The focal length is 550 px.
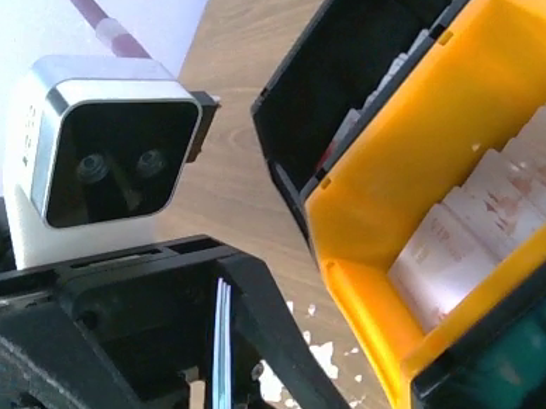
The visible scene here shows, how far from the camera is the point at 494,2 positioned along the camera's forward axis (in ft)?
0.84

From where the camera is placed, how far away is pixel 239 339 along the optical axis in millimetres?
181

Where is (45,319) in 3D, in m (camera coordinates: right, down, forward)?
(-0.058, 0.030, 0.135)

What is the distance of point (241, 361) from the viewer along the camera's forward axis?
18.5cm

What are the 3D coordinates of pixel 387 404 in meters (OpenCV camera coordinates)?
(0.065, 0.114, 0.311)

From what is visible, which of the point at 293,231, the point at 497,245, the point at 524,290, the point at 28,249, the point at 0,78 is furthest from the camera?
the point at 0,78

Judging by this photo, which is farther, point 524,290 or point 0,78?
point 0,78

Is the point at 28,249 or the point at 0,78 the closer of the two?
the point at 28,249

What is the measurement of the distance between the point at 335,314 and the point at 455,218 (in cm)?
10.9

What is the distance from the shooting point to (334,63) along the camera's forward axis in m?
0.39

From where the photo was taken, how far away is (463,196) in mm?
305

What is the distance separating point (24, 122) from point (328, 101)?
28.2 cm

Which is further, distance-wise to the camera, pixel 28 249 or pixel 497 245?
pixel 497 245

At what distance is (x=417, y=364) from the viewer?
8.36 inches

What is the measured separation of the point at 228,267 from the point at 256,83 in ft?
1.40

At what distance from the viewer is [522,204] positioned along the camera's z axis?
0.906ft

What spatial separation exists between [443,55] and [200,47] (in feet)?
1.77

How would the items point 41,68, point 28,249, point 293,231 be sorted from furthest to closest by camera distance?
point 293,231
point 28,249
point 41,68

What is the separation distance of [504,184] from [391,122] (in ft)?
0.21

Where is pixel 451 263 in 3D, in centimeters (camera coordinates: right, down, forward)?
(9.2, 3.1, 29.5)

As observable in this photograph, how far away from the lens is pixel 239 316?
0.17m

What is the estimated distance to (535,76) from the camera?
0.930ft

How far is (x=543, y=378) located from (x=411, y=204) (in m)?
0.12
